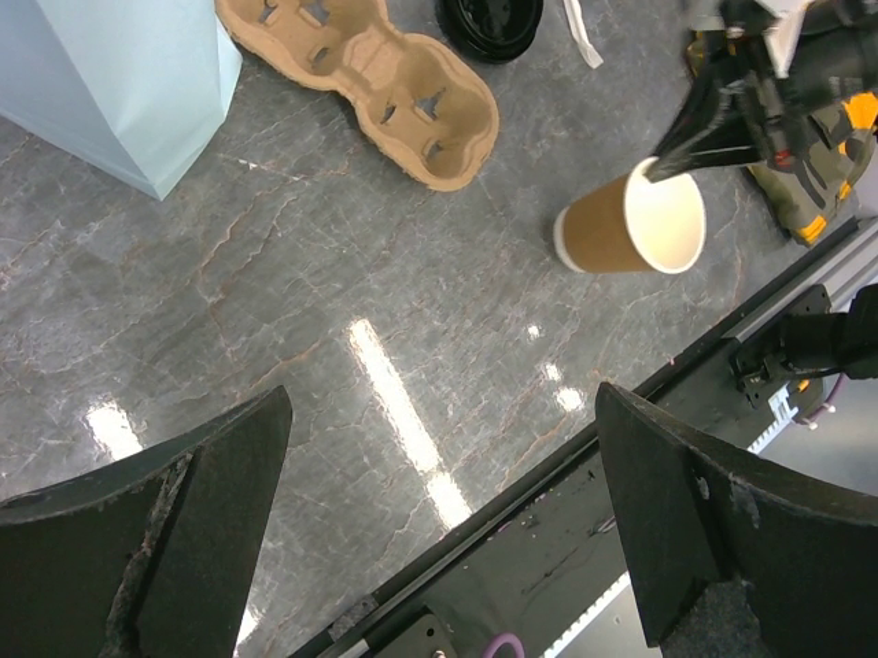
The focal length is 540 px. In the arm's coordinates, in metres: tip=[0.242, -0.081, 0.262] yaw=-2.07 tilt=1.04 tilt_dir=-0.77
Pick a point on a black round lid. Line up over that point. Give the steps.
Black round lid: at (491, 30)
Spot straight below the gripper: (295, 390)
Offset right in the picture ≈ 0.149 m
Offset up in the picture ≈ 0.299 m
Picture right, in the arm's axes = (cos(yaw), sin(yaw)) = (cos(-2.07), sin(-2.07)) = (-0.479, -0.878)
Picture up, in the arm's axes = (-sin(yaw), cos(yaw)) = (0.878, -0.479)
Move = offset right × picture right + offset up × picture up = 0.149 × (-0.479, -0.878) + 0.299 × (0.878, -0.479) = (0.191, -0.274) m
New position = tip + move = (0.242, -0.081) + (0.191, -0.274) = (0.433, -0.355) m
Length of the move = √(0.191² + (-0.274)²) = 0.334 m
Lined up before the move (within 0.02 m)? 0.334 ≥ 0.02, so no
